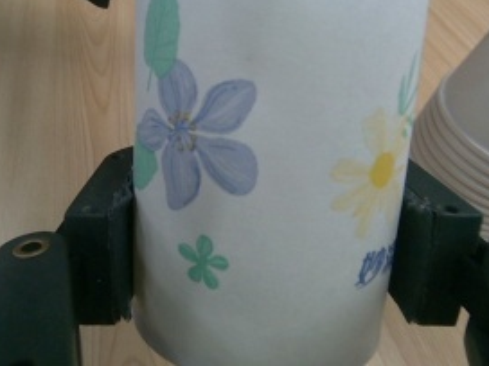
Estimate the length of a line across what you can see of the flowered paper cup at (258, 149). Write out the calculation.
Real size ≈ 4.9 cm
Edges: (136, 148), (409, 152)
Size in the image = √((409 − 136)² + (152 − 148)²) = 273 px
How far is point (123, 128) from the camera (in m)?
0.282
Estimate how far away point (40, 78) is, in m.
0.311
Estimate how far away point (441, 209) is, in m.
0.071
